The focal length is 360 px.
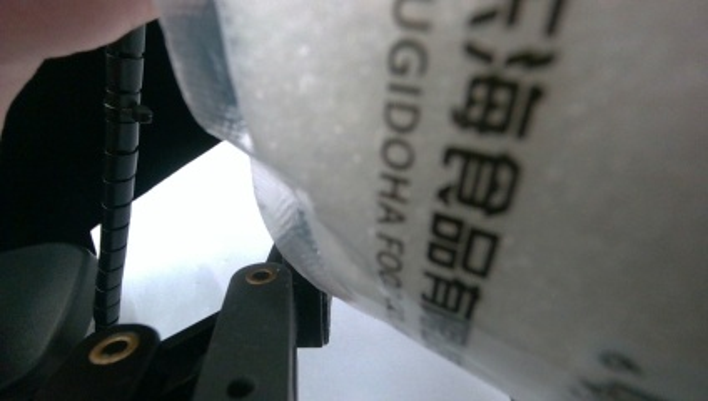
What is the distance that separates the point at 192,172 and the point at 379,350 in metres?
0.259

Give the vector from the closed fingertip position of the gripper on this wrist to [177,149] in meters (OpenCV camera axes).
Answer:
(-0.198, -0.061, 0.278)

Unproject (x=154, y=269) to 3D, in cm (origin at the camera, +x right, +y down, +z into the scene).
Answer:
(-15.7, 5.5, 28.6)

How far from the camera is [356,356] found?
0.198m

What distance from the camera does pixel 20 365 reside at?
0.150m

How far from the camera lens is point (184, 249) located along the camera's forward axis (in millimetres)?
291

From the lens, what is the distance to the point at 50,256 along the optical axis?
196 millimetres

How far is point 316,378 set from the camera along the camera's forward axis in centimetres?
19.7

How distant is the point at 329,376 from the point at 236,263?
0.113 meters

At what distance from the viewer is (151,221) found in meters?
0.327

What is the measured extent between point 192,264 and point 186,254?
1.4cm

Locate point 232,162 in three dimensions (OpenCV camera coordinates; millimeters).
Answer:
(-115, -36, 348)

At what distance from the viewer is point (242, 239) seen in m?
0.279

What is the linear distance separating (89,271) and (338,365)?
142 mm

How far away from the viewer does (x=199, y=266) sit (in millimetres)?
274

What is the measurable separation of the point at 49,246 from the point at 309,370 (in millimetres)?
162

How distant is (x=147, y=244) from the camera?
0.307 m

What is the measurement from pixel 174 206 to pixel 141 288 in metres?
0.082

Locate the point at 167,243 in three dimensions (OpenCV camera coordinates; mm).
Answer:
(-154, 36, 301)
